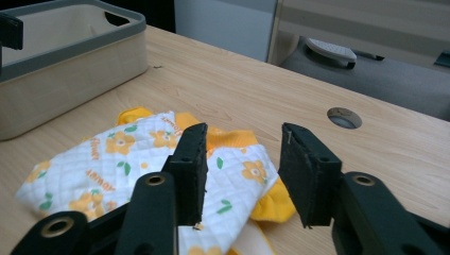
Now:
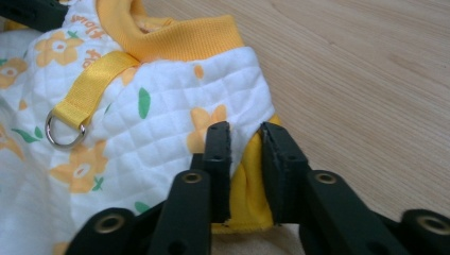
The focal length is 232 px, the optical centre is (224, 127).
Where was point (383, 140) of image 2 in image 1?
[285, 237]
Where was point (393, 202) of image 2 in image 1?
out of view
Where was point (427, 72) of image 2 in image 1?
hidden
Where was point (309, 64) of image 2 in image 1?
hidden
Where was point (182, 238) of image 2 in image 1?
on the gripper
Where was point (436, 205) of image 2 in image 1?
out of view
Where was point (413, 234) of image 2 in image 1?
on the gripper
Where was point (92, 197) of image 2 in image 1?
out of view
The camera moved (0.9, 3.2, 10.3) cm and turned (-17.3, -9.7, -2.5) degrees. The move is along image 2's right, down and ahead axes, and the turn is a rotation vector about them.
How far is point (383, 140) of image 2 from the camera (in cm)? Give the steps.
Same point in image 1: (285, 237)
Lens distortion: small
With the camera's turn undone = (285, 237) rotated by (17.3, 9.7, 2.5) degrees = (318, 167)
Parallax in x = 318 − 383 = -65 px
Pixels from centre = 318 − 224 = 94 px
Depth = (focal length × move right − pixels from centre × move ahead) ÷ parallax = (232 × 0.9 − 94 × 10.3) ÷ (-65) = (208.8 − 968.2) ÷ (-65) = -759.4 ÷ (-65) = 11.7 cm
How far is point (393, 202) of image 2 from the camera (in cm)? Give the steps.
Same point in image 1: out of view, so can't triangulate
Depth by eye ≈ 9.9 cm
